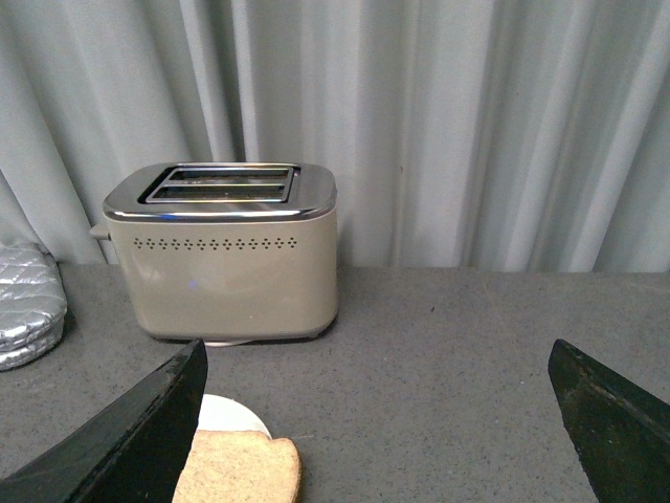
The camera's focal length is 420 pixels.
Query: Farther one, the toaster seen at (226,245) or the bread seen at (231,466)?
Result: The toaster
